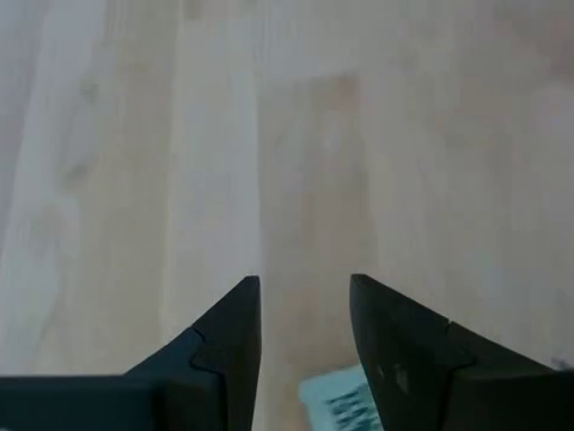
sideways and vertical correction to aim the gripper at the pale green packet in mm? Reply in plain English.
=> Adjust 16 mm to the right and 56 mm down.
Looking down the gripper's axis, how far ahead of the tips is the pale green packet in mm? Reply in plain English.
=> Around 18 mm to go.
